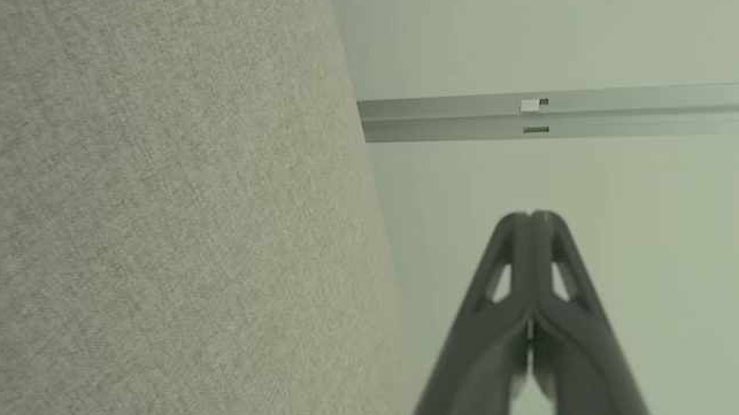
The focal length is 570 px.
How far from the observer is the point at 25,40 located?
0.565 ft

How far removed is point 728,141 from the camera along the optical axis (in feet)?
2.086

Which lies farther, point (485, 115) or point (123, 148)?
point (485, 115)

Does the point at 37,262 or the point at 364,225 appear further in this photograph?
the point at 364,225

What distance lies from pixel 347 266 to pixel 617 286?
1.868ft

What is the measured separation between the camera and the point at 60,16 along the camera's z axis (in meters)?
0.182

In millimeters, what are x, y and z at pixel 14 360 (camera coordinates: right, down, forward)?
(-89, 39, 168)

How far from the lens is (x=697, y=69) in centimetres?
59.7

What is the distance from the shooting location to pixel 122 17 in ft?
0.668

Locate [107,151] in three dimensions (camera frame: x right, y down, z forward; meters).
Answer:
(-0.079, -0.017, 0.198)

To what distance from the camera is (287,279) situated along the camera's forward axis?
30.2cm

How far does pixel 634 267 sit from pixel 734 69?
0.316 metres

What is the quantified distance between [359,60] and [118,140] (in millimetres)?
548

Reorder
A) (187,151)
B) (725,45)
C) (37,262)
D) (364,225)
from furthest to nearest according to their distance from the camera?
(725,45), (364,225), (187,151), (37,262)

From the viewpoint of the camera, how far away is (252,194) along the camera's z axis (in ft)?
0.899

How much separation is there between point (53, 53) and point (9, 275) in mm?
62

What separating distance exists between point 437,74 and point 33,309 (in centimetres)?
58.1

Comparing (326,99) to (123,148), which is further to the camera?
(326,99)

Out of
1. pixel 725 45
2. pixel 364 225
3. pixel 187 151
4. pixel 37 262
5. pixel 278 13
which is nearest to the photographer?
pixel 37 262

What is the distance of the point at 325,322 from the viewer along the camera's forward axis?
342mm

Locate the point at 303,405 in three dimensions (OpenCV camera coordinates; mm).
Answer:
(-32, 103, 310)

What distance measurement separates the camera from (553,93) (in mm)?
667

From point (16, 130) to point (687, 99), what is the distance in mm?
663
